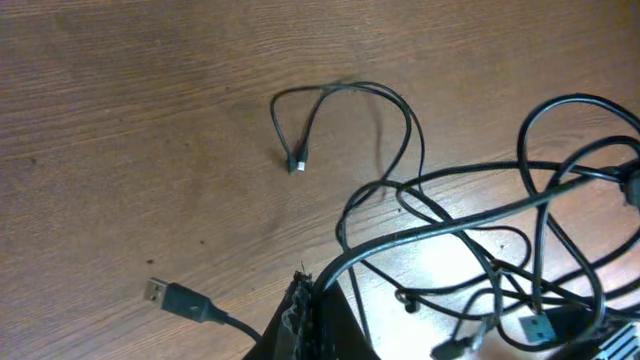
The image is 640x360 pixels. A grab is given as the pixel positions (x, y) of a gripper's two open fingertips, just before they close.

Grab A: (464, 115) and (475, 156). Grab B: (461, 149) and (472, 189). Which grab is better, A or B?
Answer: B

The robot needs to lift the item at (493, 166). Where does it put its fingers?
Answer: [[464, 157], [466, 180]]

